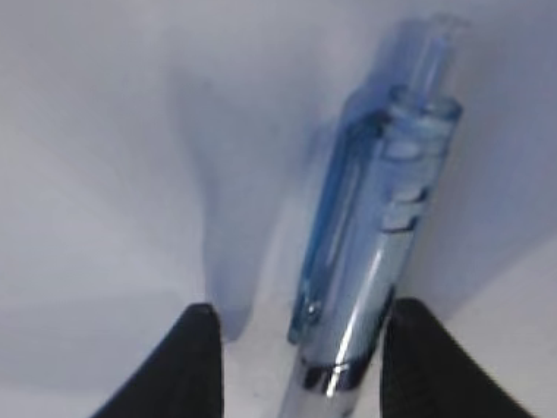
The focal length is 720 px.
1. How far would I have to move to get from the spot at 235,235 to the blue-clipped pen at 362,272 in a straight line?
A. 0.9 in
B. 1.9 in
A.
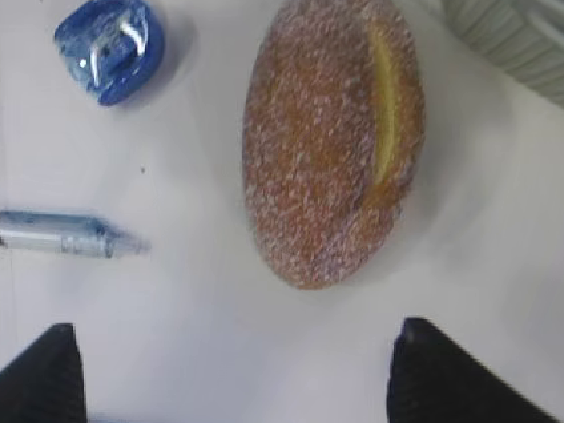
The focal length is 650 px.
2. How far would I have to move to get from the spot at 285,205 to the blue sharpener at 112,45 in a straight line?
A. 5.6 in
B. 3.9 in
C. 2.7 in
B.
